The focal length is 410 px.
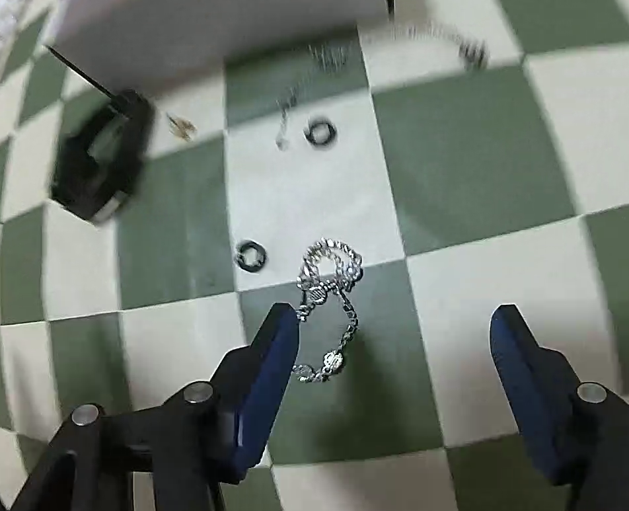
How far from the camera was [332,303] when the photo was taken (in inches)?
6.72

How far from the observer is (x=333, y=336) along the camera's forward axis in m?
0.169

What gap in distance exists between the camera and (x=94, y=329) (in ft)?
0.691

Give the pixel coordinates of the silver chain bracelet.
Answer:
[331,288]

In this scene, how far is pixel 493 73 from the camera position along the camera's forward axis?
0.536 ft

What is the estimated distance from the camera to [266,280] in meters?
0.181

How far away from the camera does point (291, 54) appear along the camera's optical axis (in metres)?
0.198

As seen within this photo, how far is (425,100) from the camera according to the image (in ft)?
0.563

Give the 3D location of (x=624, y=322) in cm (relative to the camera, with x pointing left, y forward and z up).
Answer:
(-12.5, 13.1, -3.2)

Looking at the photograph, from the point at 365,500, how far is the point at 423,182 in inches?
5.58

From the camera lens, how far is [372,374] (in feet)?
0.530

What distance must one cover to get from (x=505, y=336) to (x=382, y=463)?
0.305 ft

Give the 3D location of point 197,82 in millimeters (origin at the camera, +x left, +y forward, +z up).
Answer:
(71, 214, 96)

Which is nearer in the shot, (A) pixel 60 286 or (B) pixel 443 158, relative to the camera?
(B) pixel 443 158

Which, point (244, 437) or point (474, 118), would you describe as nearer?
point (244, 437)

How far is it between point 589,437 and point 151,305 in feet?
0.639

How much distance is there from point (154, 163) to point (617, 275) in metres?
0.237

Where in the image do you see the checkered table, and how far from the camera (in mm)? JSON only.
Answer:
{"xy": [463, 156], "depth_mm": 163}

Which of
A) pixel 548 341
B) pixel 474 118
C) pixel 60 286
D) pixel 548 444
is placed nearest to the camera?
pixel 548 444
